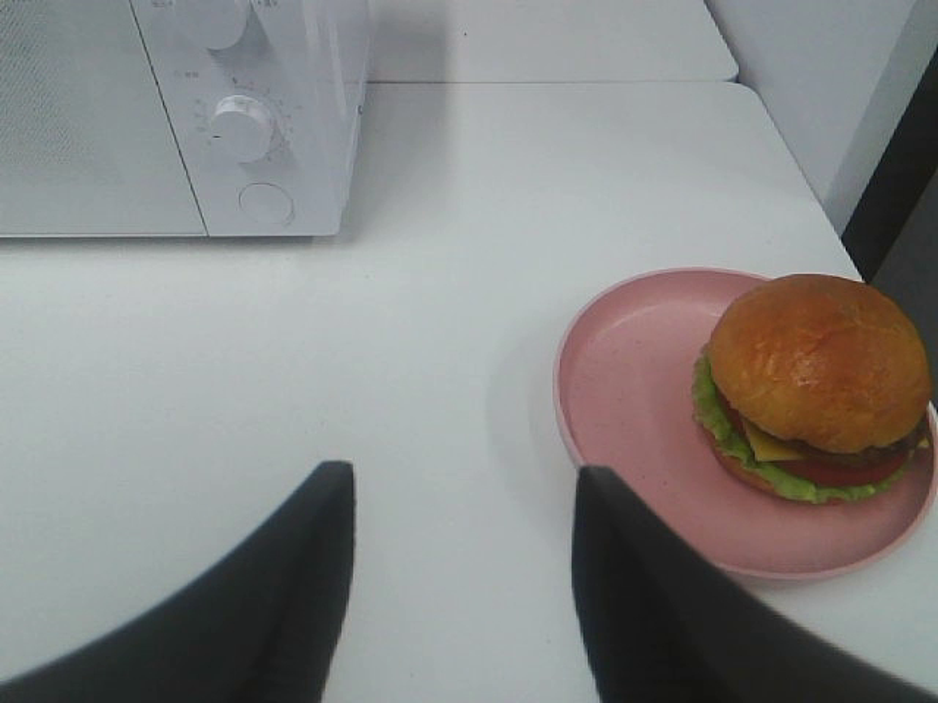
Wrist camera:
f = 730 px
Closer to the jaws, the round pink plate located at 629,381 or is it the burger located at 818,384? The burger is nearer.
